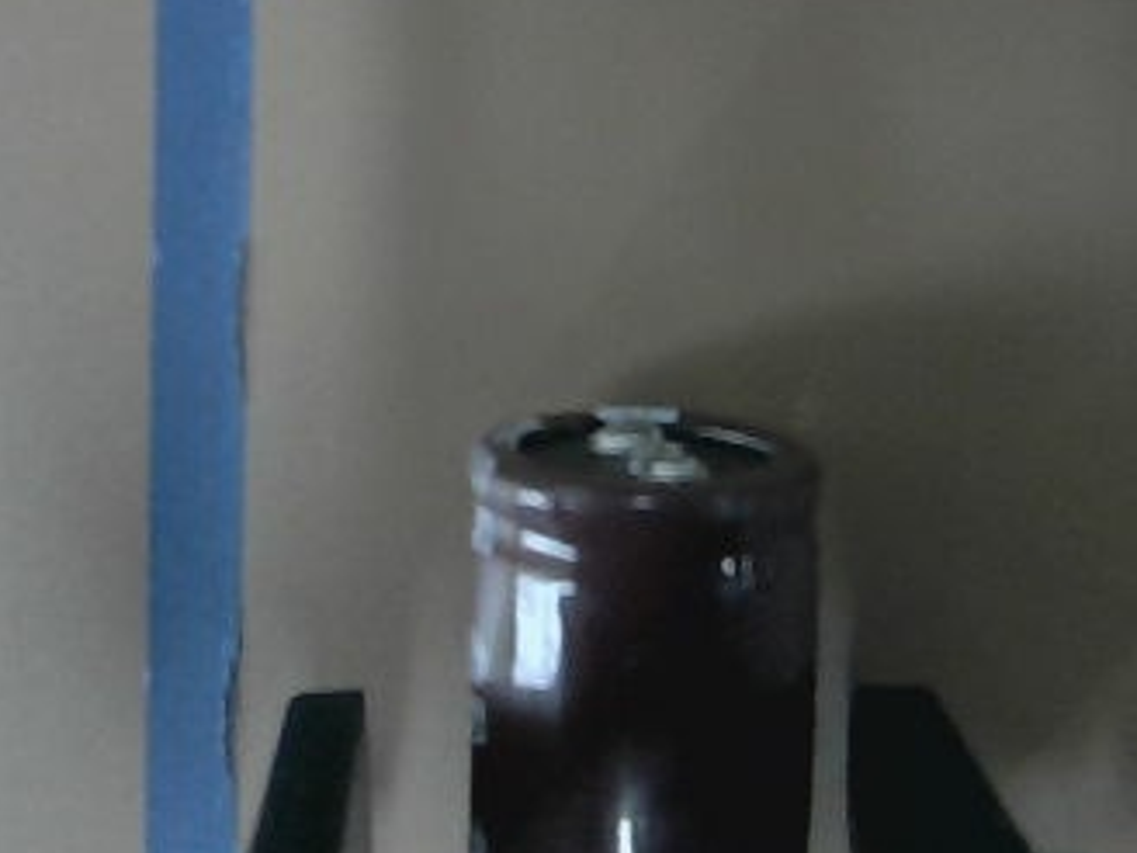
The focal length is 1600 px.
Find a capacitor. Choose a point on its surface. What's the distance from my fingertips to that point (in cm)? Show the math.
Where the fingertips would meet: at (604, 783), depth ~ 16.0 cm
Capacitor: at (646, 539), depth ~ 12.4 cm
Ahead = object depth - fingertip depth = 12.4 - 16.0 = -3.6 cm
Right of the fingertips ~ 0.1 cm
Down from the fingertips ~ -3.2 cm
Total distance = sqrt(ahead**2 + right**2 + down**2) = sqrt((-3.6)**2 + 0.1**2 + (-3.2)**2) = 4.8 cm
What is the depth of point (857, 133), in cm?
15.0
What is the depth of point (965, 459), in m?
0.152
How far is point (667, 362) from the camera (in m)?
0.155
